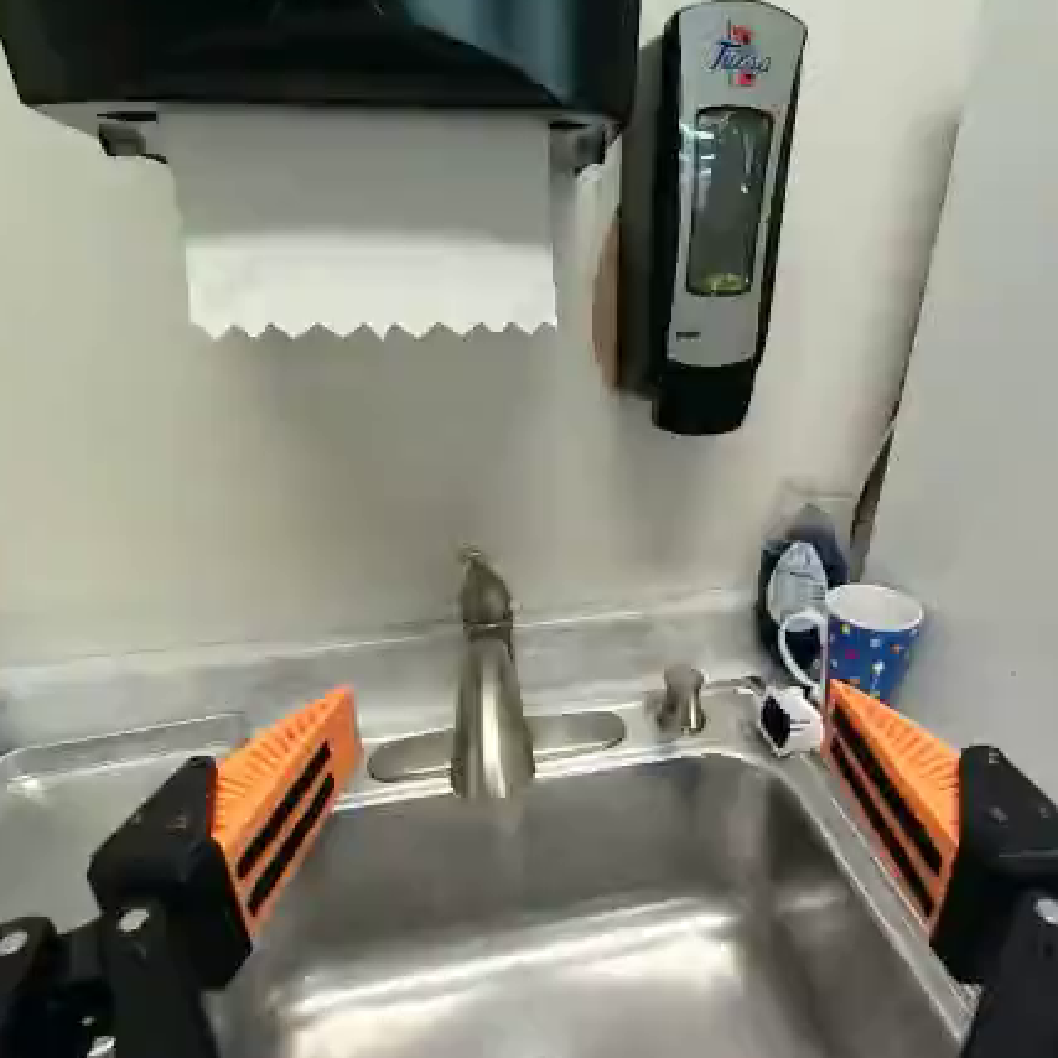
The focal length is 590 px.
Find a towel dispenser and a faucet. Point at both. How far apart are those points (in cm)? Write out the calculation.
Towel dispenser: at (112, 30), depth ≈ 24.9 cm
Faucet: at (494, 749), depth ≈ 35.0 cm
Gap in the image plane ≈ 37.6 cm
Depth gap = 35.0 - 24.9 = 10.1 cm
Distance = sqrt(gap in the image plane^2 + depth gap^2) = sqrt(37.6^2 + 10.1^2) = 38.9 cm
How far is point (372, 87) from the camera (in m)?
0.28
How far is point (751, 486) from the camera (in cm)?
66.0
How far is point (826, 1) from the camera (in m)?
0.46
